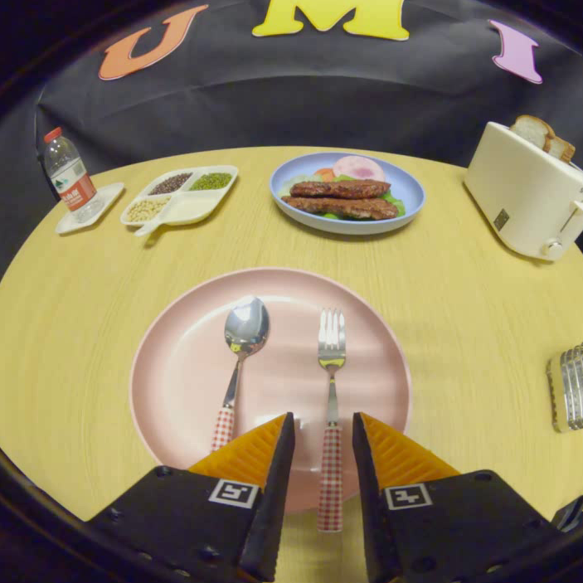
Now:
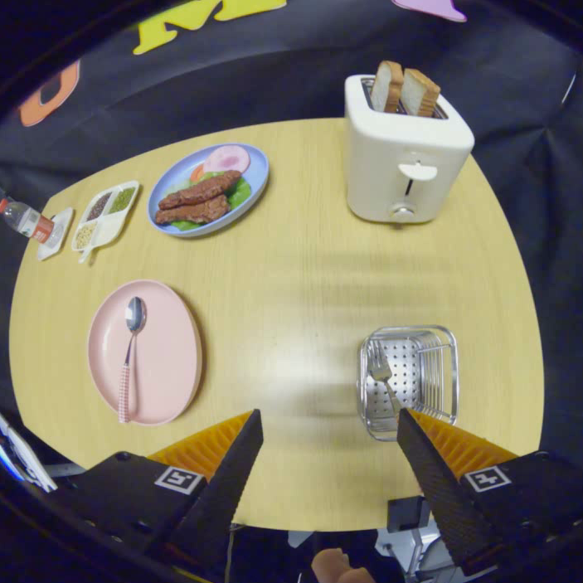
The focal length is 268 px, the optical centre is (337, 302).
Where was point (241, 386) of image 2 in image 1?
[446, 433]
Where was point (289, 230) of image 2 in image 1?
[455, 252]
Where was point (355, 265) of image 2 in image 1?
[521, 294]
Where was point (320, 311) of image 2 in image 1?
[510, 336]
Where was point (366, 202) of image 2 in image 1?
[528, 236]
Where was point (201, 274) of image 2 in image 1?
[363, 279]
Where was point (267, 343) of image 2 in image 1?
[471, 373]
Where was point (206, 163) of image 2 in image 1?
[335, 167]
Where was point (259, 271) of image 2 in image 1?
[441, 288]
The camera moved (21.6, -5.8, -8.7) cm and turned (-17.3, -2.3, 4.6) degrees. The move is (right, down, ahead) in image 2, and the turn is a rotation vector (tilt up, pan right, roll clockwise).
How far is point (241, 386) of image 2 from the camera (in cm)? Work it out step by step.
Same point in image 1: (446, 433)
Lens distortion: too large to triangulate
Estimated depth: about 28.8 cm
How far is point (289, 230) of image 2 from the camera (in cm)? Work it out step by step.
Same point in image 1: (455, 252)
Lens distortion: too large to triangulate
Estimated depth: about 35.2 cm
